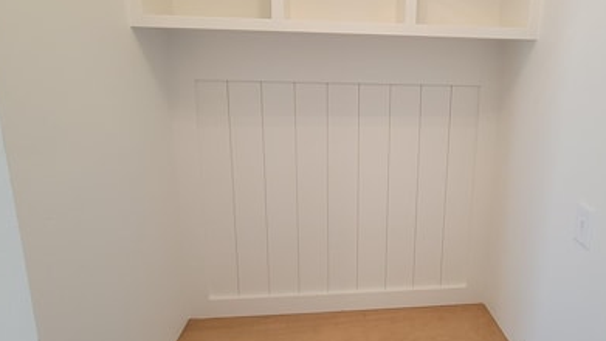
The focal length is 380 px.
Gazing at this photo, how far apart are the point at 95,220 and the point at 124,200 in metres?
0.16

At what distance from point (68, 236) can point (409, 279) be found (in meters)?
1.33

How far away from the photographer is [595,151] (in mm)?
869

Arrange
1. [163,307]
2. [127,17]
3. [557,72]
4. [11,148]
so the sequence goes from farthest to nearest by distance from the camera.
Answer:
1. [163,307]
2. [127,17]
3. [557,72]
4. [11,148]

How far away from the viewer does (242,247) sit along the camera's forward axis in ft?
5.81

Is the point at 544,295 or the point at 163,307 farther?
the point at 163,307

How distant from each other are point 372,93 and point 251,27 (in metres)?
0.55

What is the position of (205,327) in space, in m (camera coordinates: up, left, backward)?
(-0.66, 0.39, -1.79)

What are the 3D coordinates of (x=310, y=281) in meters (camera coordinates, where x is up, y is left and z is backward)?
(-0.50, -0.06, -1.80)

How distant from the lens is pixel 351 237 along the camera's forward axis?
68.0 inches

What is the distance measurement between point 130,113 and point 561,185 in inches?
52.4

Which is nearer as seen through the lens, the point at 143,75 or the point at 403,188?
the point at 143,75

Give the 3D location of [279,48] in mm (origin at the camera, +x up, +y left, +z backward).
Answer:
(483, 76, -1527)

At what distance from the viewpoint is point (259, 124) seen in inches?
63.9

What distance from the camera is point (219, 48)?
1.55 meters

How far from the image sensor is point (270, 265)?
1787 mm

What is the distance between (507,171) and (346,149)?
0.68 metres

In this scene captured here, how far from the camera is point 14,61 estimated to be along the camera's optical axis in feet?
2.72

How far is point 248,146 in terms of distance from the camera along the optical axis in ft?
5.42

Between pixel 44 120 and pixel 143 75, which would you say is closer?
pixel 44 120

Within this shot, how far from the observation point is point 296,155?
1646 millimetres

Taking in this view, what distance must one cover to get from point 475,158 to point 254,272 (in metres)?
1.10

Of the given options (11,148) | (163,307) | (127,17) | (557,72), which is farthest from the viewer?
(163,307)
